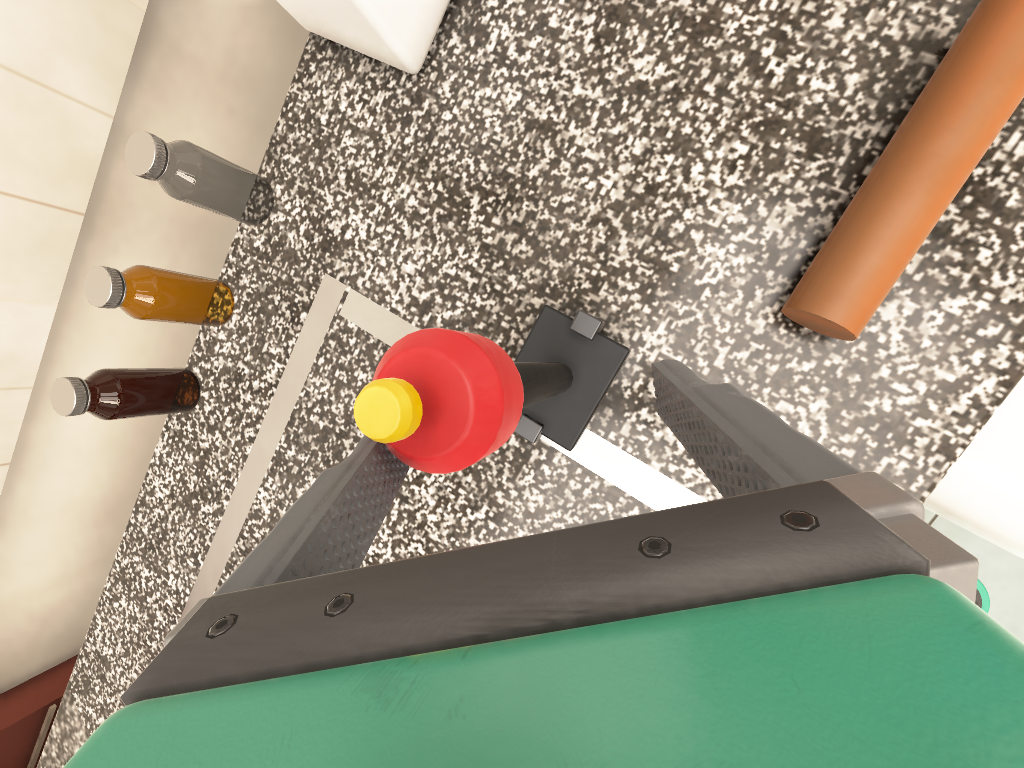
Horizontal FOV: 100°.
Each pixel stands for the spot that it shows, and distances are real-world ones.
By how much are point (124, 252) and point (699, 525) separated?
1.02 m

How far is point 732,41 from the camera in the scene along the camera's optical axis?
37.4cm

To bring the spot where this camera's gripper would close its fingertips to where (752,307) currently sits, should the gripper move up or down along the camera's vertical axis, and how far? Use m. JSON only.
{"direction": "up", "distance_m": 0.082}

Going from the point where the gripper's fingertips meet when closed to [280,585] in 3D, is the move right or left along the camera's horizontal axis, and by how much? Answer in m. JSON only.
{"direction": "left", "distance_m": 0.047}

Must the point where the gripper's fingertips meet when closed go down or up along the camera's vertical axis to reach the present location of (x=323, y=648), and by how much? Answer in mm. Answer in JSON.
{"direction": "down", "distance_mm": 23}

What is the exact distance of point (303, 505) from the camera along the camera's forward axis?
12.9 cm

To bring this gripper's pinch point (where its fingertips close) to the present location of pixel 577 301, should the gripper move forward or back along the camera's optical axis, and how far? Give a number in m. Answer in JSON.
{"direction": "forward", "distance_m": 0.239}

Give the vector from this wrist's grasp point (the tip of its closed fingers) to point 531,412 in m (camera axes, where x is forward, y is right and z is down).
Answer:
(0.226, 0.013, 0.012)

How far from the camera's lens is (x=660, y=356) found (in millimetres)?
403

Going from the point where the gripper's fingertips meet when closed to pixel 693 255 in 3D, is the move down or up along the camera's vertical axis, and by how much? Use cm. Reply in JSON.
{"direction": "up", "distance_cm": 13.1}

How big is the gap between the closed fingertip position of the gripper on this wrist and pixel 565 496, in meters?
0.27

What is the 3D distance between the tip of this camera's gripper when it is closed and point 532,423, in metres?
0.22

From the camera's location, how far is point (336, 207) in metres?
0.50

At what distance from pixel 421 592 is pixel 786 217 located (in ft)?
1.40

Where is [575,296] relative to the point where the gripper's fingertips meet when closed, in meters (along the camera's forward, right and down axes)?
(0.239, 0.057, -0.101)

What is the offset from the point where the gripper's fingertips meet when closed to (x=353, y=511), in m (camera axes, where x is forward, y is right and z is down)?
(-0.047, -0.056, 0.026)

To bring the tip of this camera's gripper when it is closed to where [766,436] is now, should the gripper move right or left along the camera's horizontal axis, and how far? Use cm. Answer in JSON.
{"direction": "right", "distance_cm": 5.6}

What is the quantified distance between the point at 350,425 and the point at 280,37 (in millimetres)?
783

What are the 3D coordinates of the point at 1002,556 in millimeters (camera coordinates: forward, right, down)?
(1055, 1201, 422)

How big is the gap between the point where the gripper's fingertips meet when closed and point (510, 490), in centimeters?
28.5
